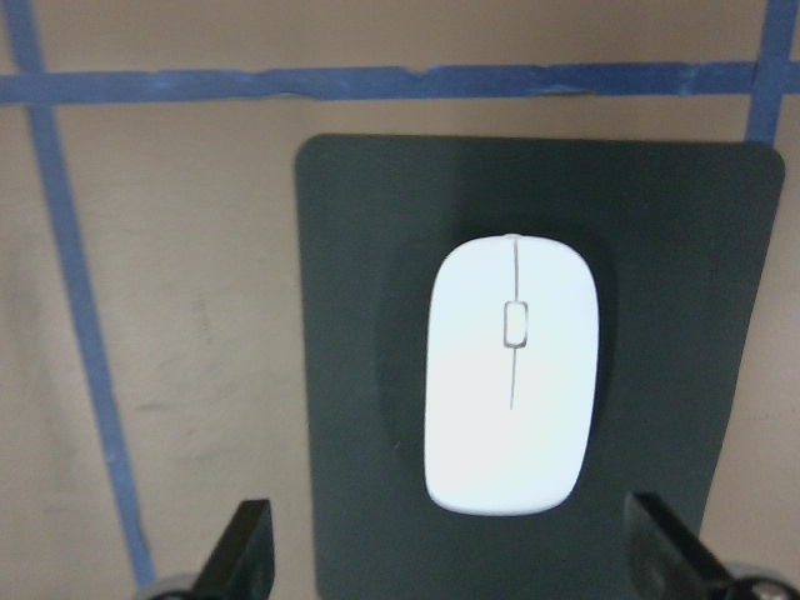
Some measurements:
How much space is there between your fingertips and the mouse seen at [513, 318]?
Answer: 2.6 inches
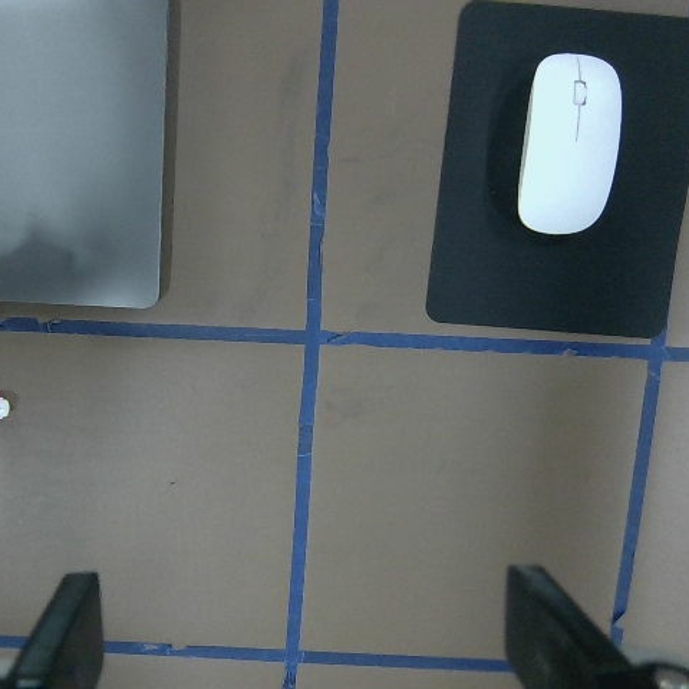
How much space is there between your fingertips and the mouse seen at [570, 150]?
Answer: 14.5 inches
